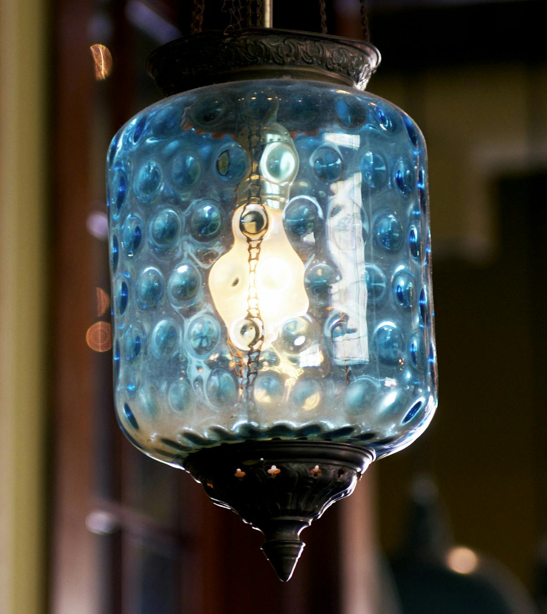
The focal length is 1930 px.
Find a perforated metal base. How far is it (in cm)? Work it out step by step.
Location: (278, 486)
Endpoints: (197, 481), (354, 486)
Size in pixels = √((354 − 197)² + (486 − 481)²) = 157 px
Real size ≈ 10.0 cm
Distance from the camera = focal length × real size / size in pixels = 1930 × 10.0 / 157 = 122.9 cm
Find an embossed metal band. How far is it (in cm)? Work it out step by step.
Location: (261, 58)
Endpoints: (147, 63), (379, 56)
Size in pixels = √((379 − 147)² + (63 − 56)²) = 232 px
Real size ≈ 15.1 cm
Distance from the camera = focal length × real size / size in pixels = 1930 × 15.1 / 232 = 125.6 cm
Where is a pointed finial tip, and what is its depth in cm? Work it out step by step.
Location: (283, 555)
Endpoints: (280, 539), (287, 581)
Size in pixels = √((287 − 280)² + (581 − 539)²) = 43 px
Real size ≈ 2.8 cm
Distance from the camera = focal length × real size / size in pixels = 1930 × 2.8 / 43 = 125.7 cm
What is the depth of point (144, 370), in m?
1.224
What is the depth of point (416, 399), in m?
1.230
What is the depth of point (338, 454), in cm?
121.5
